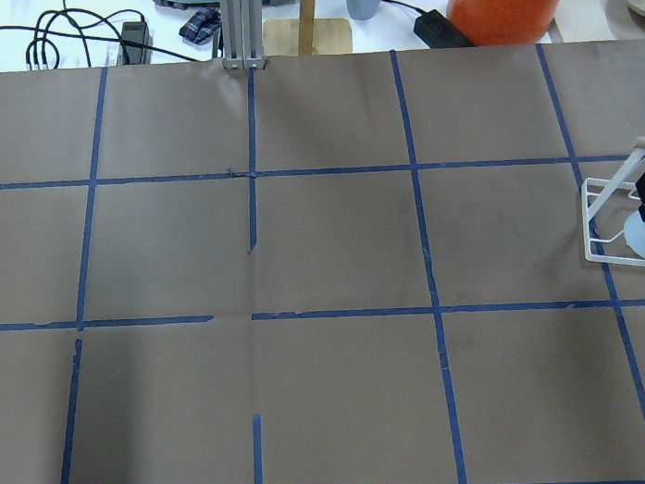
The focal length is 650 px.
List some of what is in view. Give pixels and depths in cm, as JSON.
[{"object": "orange bucket with lid", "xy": [488, 20], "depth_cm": 110.0}, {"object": "aluminium frame post", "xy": [241, 15], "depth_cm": 97.3}, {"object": "black power adapter", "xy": [135, 47], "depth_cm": 117.6}, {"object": "blue cup on desk", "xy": [360, 6], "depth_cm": 118.0}, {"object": "wooden mug tree stand", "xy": [309, 34], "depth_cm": 114.3}]
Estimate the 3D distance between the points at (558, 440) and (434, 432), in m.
0.151
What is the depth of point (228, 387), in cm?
84.3
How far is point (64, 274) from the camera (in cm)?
93.2
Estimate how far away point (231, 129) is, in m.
1.025
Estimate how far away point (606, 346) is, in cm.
83.7
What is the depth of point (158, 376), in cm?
85.9
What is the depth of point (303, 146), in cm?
99.6
